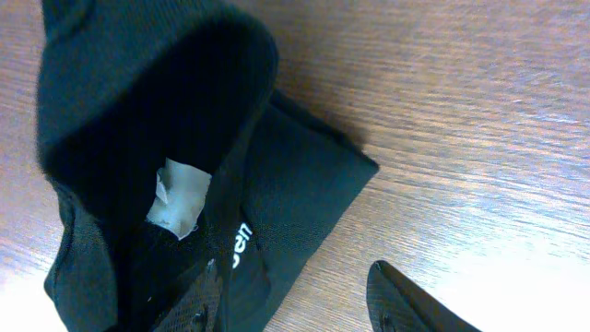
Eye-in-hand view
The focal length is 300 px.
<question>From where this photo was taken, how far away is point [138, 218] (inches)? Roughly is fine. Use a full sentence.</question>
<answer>The distance between the lens and point [138, 218] is 5 inches.</answer>
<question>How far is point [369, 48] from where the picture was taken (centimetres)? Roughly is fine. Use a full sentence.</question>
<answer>From where the picture was taken, point [369, 48] is about 16 centimetres away.</answer>
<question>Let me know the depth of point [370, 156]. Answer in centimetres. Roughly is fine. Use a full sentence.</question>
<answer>The depth of point [370, 156] is 17 centimetres.</answer>
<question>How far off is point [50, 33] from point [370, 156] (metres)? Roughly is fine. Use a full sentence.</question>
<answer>Between point [370, 156] and point [50, 33], the distance is 0.15 metres.</answer>
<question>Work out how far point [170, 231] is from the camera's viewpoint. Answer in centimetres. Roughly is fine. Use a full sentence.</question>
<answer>Point [170, 231] lies at roughly 13 centimetres from the camera.</answer>
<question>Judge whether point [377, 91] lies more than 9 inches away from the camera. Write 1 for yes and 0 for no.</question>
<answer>0</answer>
